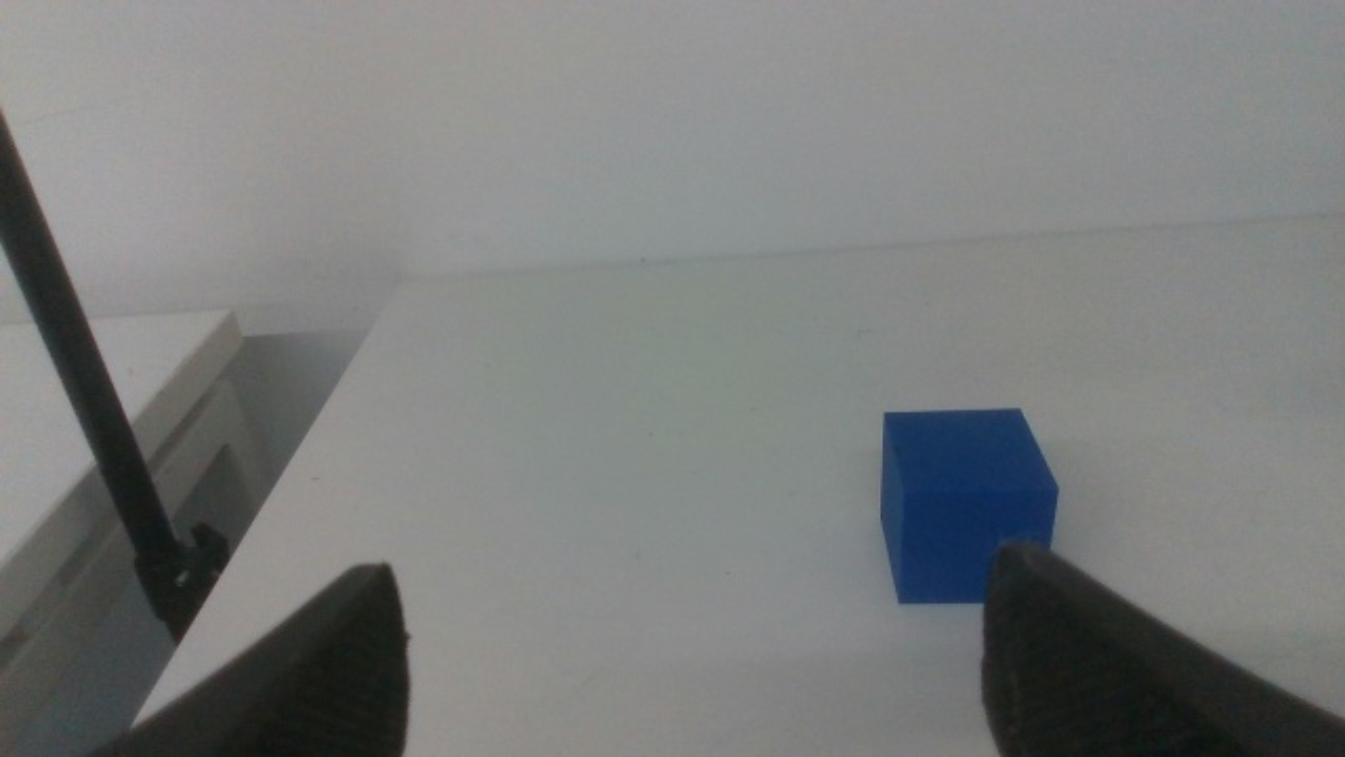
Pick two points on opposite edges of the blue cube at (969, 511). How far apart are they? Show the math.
Actual size ≈ 6.7 cm
Edge pixels: (969, 411), (969, 602)
Size in the image = 602 − 411 = 191 px
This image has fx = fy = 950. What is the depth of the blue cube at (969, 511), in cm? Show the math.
Distance from the camera = focal length × actual size ÷ size in the image = 950 × 6.7 ÷ 191 = 33.3 cm
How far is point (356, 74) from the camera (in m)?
0.578
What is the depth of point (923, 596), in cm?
33.5
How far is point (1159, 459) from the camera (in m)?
0.399
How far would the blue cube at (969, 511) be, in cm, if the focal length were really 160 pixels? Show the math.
Distance from the camera = focal length × actual size ÷ size in the image = 160 × 6.7 ÷ 191 = 5.6 cm
